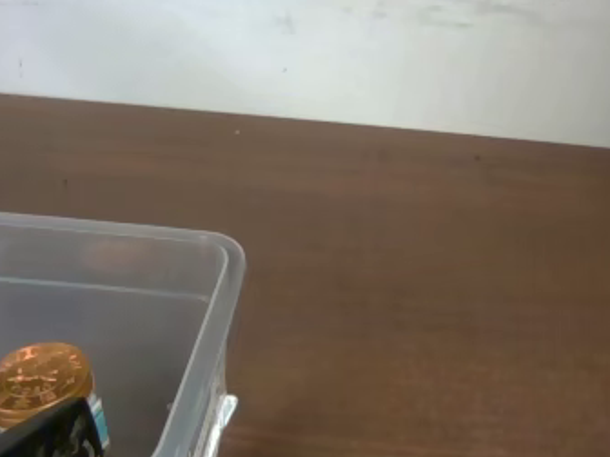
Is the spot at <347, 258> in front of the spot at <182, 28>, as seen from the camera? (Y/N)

Y

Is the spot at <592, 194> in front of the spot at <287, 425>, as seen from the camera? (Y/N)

N

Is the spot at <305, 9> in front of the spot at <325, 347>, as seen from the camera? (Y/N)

N

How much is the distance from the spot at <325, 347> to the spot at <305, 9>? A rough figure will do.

35 cm

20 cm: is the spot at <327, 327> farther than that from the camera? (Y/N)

Y

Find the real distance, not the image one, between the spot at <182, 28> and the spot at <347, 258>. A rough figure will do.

31 cm

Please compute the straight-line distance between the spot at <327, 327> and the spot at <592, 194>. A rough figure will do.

30 cm

